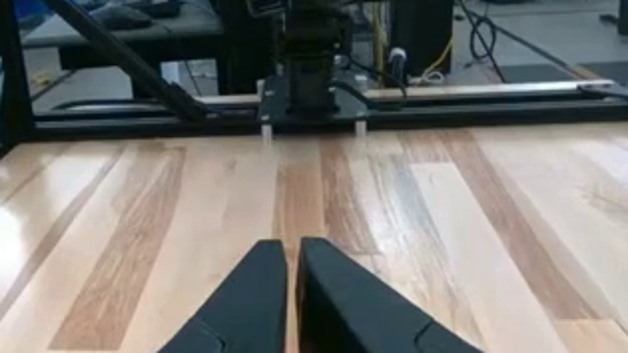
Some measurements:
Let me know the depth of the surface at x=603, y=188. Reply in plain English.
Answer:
I'd estimate 0.618 m.
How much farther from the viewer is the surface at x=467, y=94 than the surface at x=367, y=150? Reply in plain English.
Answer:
It's 0.129 m farther away.
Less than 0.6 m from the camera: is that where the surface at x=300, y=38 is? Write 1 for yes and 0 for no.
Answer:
0
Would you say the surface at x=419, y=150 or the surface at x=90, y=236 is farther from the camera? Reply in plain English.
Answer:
The surface at x=419, y=150 sits farther back.
